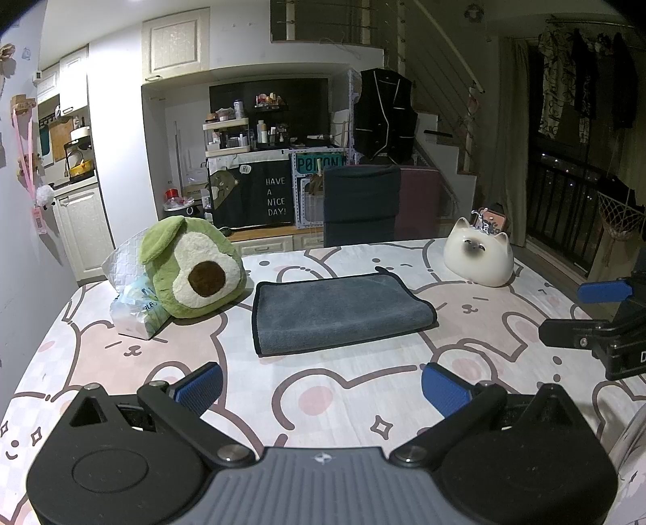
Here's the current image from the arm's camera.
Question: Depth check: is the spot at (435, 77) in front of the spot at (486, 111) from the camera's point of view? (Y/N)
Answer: Y

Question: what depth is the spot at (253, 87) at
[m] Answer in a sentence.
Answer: The spot at (253, 87) is at a depth of 1.92 m.

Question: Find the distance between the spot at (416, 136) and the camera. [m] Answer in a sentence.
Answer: The camera sees the spot at (416, 136) at a depth of 1.98 m.

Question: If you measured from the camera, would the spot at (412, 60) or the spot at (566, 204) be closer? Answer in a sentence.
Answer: Of the spot at (412, 60) and the spot at (566, 204), the shallower in depth is the spot at (412, 60).

